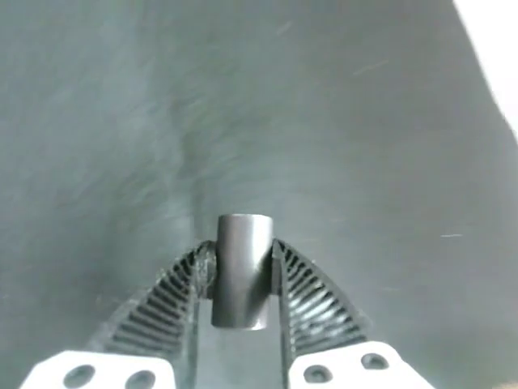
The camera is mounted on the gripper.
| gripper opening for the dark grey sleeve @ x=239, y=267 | 0.7 inches |
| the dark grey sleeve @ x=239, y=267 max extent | 1.5 inches |
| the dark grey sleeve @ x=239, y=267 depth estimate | 4.9 inches |
